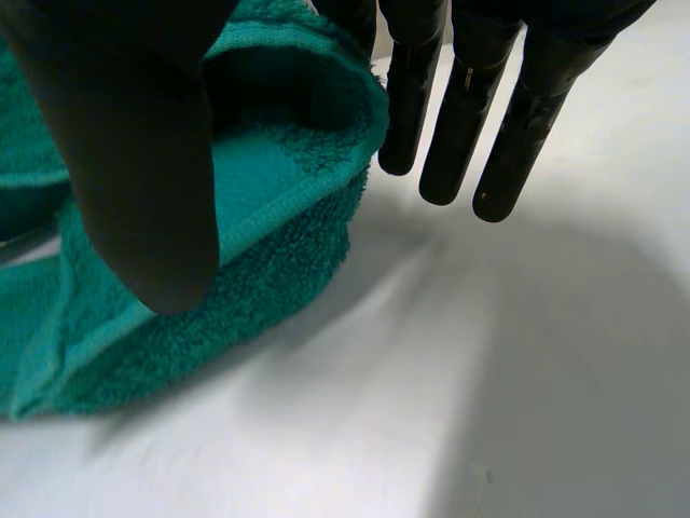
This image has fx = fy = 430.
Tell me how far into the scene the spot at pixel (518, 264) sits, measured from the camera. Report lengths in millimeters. 148 mm
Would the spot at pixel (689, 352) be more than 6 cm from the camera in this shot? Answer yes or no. Yes
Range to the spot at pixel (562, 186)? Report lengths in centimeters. 18.2 cm
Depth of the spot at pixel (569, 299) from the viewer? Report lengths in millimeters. 131 mm
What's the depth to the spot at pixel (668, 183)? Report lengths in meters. 0.164 m
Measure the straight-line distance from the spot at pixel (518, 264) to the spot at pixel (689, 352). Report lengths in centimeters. 5.3 cm
